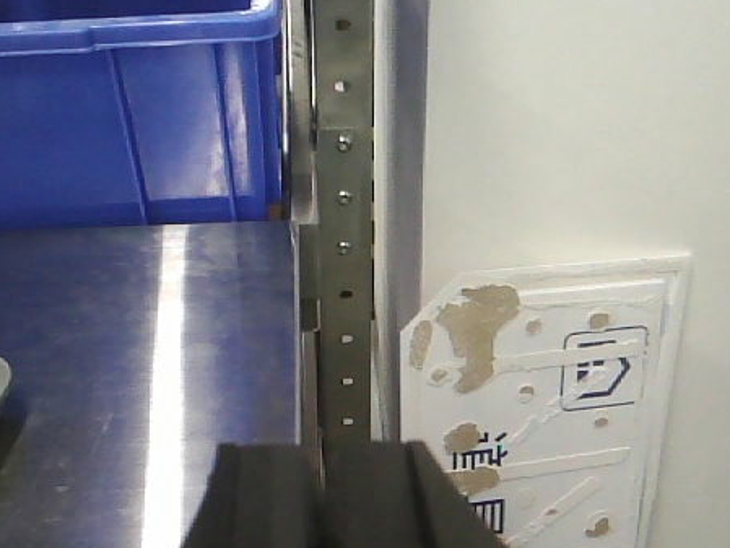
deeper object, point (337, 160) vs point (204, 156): point (337, 160)
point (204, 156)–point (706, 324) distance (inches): 23.6
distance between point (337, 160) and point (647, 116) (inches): 11.9
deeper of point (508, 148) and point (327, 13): point (508, 148)
